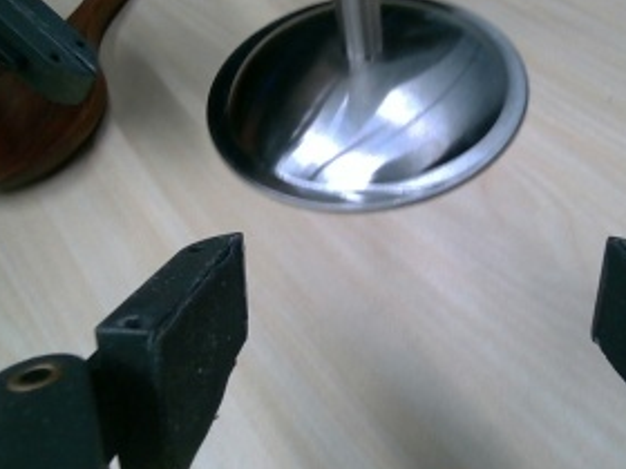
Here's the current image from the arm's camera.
### Compute the depth of the brown wooden spoon at (5, 126) in camera coordinates. [cm] Round it. Digits only.
23

### Compute the depth of the surface at (157, 12) in camera coordinates. [cm] Round it. Digits only.
29

### Compute the depth of the surface at (217, 255) in camera coordinates. [cm] Round it. Digits only.
9

### Compute the depth of the surface at (41, 117) in camera coordinates. [cm] Round it. Digits only.
23

### Compute the depth of the surface at (408, 249) in camera coordinates. [cm] Round it. Digits only.
18

